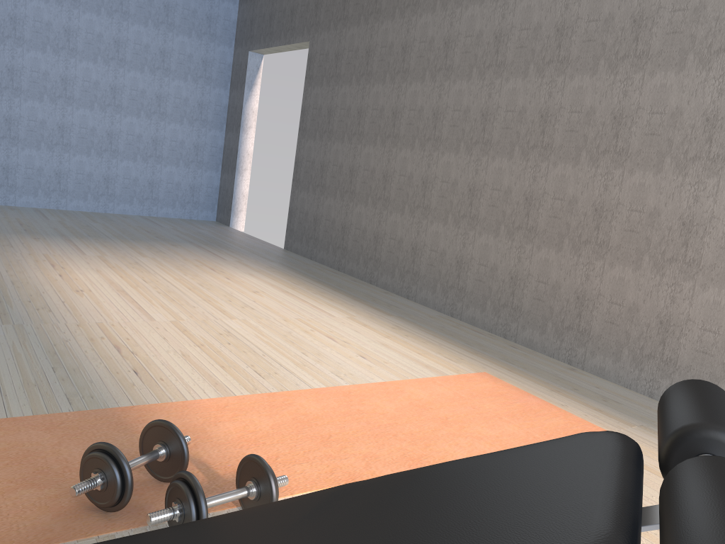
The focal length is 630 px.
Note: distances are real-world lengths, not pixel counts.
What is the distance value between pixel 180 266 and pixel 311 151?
191 centimetres

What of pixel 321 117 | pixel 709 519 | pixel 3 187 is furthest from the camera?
pixel 3 187

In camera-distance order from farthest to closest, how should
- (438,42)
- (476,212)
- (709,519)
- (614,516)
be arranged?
(438,42), (476,212), (614,516), (709,519)

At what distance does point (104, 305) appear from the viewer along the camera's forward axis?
3405 mm

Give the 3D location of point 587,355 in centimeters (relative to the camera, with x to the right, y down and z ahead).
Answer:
(125, 46, 348)

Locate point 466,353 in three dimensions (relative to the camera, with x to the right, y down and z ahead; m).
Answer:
(0.58, 0.46, 3.50)

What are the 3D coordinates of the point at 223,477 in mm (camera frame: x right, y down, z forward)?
(-402, 592, 1812)

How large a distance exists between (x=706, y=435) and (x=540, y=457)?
0.18 m

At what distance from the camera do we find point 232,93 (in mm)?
7614

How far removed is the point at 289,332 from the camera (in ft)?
11.2

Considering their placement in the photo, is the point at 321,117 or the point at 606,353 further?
the point at 321,117

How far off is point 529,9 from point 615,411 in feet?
8.11

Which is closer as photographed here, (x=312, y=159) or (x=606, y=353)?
(x=606, y=353)

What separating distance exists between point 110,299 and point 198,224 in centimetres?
398

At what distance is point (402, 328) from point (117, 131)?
15.8 feet

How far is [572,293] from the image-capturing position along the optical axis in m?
3.57

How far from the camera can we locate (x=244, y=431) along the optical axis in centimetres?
213

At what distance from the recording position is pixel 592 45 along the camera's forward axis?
11.5 feet

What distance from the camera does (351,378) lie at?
282cm

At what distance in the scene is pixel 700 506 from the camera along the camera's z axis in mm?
426

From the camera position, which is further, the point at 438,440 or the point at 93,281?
the point at 93,281

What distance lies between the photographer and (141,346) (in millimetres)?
2841

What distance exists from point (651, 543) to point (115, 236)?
510cm
